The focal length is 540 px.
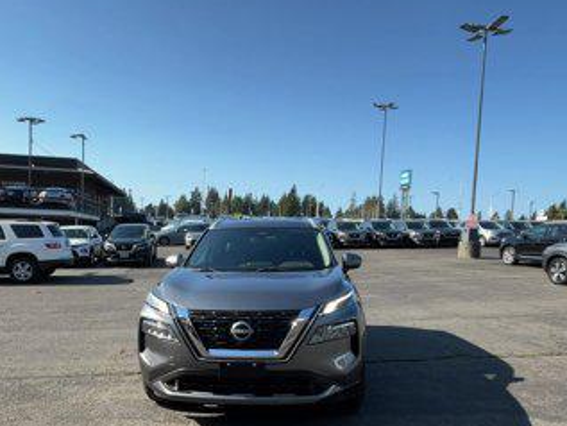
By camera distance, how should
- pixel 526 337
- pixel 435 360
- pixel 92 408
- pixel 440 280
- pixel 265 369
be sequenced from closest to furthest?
pixel 265 369 < pixel 92 408 < pixel 435 360 < pixel 526 337 < pixel 440 280

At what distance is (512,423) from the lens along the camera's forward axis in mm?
4531

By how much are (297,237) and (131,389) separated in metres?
2.41

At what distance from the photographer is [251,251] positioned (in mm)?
5721

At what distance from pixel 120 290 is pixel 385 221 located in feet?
86.0

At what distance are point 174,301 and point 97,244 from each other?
17.6 m

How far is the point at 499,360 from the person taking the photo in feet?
21.6

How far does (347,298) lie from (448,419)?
1378 mm

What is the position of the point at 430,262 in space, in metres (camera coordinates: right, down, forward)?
(6.17, 2.22, 23.02)

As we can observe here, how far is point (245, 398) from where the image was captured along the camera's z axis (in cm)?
389

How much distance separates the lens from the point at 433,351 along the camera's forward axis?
6.97 metres

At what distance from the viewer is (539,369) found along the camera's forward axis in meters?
6.25

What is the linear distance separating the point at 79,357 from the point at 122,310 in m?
3.54

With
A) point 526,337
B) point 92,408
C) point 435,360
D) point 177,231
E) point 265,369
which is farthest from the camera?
point 177,231

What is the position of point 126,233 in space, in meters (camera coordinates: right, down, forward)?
(-6.29, 0.91, 20.99)

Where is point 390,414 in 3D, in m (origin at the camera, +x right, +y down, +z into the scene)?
(0.94, 1.80, 4.64)

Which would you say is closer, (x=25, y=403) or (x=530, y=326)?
(x=25, y=403)

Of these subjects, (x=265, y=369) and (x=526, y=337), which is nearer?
(x=265, y=369)

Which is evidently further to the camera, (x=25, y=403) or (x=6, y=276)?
(x=6, y=276)

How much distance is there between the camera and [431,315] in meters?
9.70

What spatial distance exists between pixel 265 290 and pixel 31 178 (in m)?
69.0

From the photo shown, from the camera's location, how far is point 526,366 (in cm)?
638

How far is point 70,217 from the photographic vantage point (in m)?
48.1
